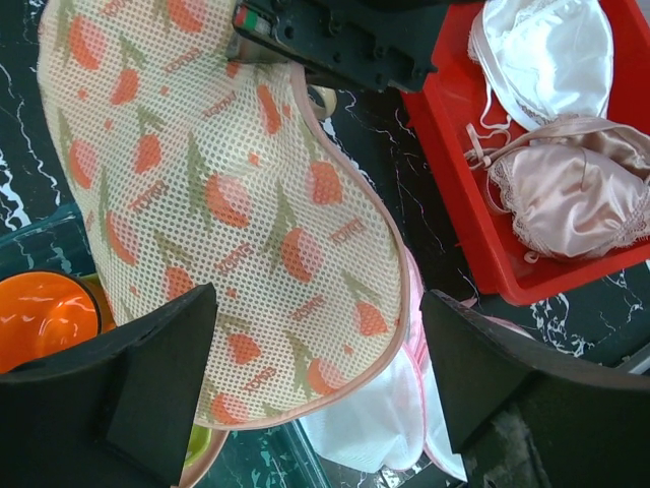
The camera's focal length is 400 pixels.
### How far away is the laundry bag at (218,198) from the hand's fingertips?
About 7.8 cm.

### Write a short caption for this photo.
A gripper is over a cream mesh item with an orange fruit-like print, near a bin of satin items on a dark marbled surface.

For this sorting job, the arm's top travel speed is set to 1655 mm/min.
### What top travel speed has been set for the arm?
The arm's top travel speed is set to 1655 mm/min.

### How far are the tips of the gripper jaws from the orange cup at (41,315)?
About 29.8 cm.

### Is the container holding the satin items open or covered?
It is open at the top, with the satin items showing.

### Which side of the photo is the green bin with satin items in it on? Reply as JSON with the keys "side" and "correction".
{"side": "right", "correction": "The bin with satin items in it is red, not green."}

